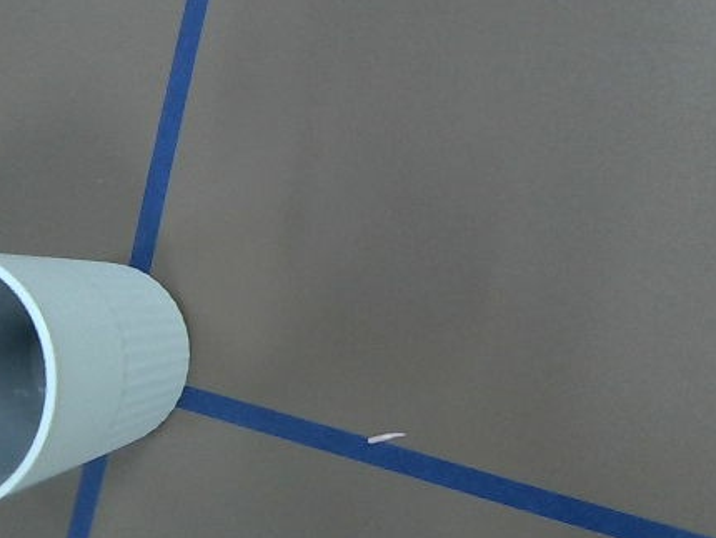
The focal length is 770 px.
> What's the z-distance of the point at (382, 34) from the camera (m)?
0.308 m
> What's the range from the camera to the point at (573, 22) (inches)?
11.4 in
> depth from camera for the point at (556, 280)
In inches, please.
11.4 in
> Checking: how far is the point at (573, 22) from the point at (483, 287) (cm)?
10.7 cm
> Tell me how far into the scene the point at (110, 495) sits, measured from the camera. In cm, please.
33.3 cm
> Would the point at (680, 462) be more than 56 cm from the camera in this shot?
No
